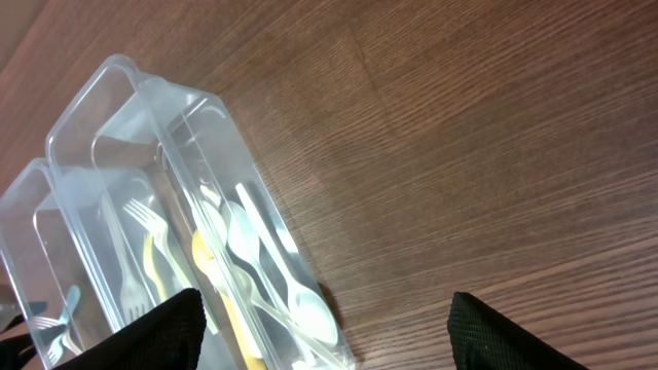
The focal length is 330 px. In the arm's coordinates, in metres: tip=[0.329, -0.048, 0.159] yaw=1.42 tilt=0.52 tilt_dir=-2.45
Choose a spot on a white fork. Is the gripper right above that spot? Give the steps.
White fork: at (142, 214)
Spot straight below the gripper: (416, 212)
Offset right in the picture: about -0.305 m
Offset up in the picture: about -0.026 m
Picture right, in the arm's axes = (cos(yaw), sin(yaw)) = (cos(1.42), sin(1.42)) = (0.150, 0.989)
Picture up, in the arm's axes = (-sin(yaw), cos(yaw)) = (-0.989, 0.150)
Move = offset right * picture right + offset up * picture up = -0.305 * (0.150, 0.989) + (-0.026) * (-0.989, 0.150) = (-0.020, -0.306) m
Target = tip + move = (0.329, -0.048) + (-0.020, -0.306) = (0.309, -0.354) m
Distance to move = sqrt((-0.020)^2 + (-0.306)^2) = 0.307 m
Lined up (within 0.02 m)? 0.307 >= 0.02, so no
